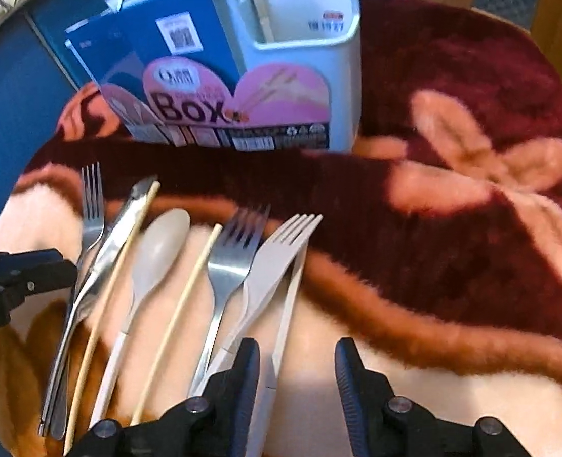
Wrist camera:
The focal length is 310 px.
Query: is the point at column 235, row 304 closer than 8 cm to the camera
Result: no
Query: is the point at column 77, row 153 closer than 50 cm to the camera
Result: yes
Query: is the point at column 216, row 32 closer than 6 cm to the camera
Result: no
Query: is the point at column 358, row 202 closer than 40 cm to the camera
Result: yes
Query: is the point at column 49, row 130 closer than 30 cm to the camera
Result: no
